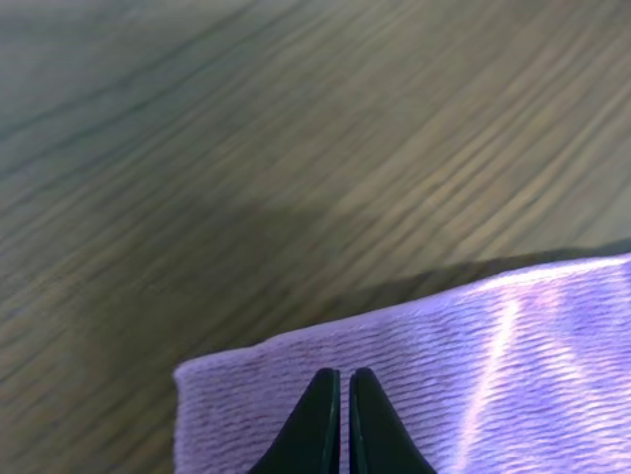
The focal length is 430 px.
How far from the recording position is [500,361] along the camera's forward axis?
0.12 metres

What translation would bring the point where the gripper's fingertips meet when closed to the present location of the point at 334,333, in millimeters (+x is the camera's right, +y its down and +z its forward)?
(0, -6, 27)

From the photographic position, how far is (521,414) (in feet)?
0.38

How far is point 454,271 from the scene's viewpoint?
5.31 inches

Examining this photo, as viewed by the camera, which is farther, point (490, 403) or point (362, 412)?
point (490, 403)

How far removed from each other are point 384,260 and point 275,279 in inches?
1.38

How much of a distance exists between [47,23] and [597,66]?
0.21m

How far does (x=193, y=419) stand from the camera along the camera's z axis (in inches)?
4.66

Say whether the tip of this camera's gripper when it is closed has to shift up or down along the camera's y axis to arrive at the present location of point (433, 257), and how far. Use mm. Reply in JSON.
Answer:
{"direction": "up", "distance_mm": 27}

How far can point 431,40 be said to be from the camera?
0.16m

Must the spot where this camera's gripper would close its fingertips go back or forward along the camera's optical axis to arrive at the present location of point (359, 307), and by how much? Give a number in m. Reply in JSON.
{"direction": "forward", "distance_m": 0.036}

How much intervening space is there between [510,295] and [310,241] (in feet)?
0.21

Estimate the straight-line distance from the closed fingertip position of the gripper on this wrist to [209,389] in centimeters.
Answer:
4.3

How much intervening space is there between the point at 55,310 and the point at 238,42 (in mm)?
110

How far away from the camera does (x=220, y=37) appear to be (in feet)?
0.53

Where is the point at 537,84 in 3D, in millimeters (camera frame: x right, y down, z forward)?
(85, -58, 157)

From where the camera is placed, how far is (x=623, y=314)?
127 millimetres

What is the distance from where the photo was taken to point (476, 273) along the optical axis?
13.5 centimetres

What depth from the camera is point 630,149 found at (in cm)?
14.9

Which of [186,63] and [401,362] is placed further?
[186,63]

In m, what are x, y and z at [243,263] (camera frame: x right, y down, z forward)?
(-0.022, 0.008, 0.136)

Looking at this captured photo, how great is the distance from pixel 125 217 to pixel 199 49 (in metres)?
0.07

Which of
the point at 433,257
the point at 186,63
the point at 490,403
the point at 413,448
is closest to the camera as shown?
the point at 413,448

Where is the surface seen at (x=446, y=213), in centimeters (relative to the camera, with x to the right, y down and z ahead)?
(4.4, -0.8, 14.1)

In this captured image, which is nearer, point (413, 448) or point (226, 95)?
point (413, 448)

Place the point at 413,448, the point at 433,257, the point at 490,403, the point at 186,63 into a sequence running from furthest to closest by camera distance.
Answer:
1. the point at 186,63
2. the point at 433,257
3. the point at 490,403
4. the point at 413,448

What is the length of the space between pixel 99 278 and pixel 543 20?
0.627ft
